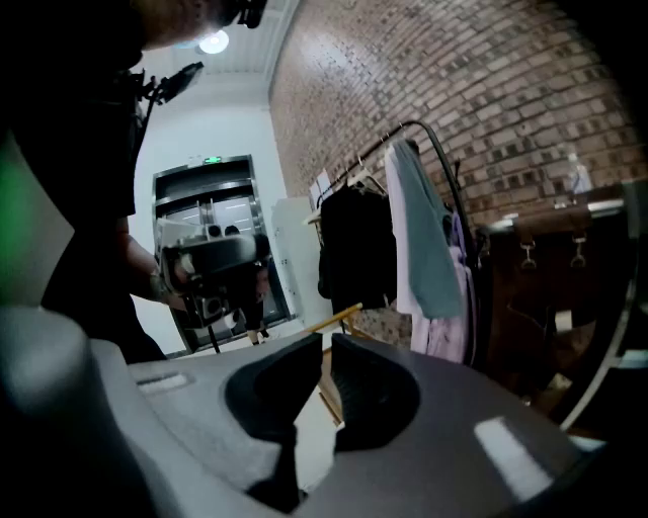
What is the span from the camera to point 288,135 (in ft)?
6.493

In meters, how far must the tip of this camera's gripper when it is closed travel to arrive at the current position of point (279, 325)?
2.848

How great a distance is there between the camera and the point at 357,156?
39.59 inches

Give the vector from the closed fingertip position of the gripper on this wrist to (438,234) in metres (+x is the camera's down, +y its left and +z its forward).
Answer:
(-0.112, -0.278, 0.207)

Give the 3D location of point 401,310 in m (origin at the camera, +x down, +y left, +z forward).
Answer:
(0.163, -0.242, 0.444)

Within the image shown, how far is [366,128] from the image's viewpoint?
85.0 cm

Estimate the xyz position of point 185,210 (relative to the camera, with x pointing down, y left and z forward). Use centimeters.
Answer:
(-87.6, 254.4, 213.7)

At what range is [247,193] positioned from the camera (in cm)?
253.8

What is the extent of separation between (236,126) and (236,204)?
171.4 cm

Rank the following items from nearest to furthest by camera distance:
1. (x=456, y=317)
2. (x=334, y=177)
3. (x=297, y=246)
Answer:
(x=456, y=317)
(x=334, y=177)
(x=297, y=246)

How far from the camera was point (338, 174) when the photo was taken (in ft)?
4.165

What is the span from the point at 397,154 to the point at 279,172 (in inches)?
111.81

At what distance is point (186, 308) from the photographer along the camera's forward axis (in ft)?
0.465

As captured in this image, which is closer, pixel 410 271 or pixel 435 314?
pixel 435 314

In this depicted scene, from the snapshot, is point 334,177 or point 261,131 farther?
point 261,131

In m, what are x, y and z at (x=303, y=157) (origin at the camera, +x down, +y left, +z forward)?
(-1.320, 0.289, 1.756)

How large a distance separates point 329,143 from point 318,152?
0.785 ft

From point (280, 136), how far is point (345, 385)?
328.0 centimetres

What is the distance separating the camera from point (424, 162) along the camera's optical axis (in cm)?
62.7

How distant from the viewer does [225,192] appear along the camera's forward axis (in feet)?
7.739

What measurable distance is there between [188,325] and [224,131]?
3.816 metres

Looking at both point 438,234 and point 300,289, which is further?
point 300,289

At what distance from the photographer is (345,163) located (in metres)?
1.143

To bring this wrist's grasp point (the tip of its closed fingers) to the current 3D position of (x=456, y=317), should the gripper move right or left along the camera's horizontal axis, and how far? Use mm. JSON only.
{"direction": "right", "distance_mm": 334}

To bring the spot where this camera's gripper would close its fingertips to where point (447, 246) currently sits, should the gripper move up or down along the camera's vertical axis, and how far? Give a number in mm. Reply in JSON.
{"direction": "up", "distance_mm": 83}

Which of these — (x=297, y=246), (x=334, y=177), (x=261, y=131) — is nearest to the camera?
(x=334, y=177)

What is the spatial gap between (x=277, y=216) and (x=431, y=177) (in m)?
1.717
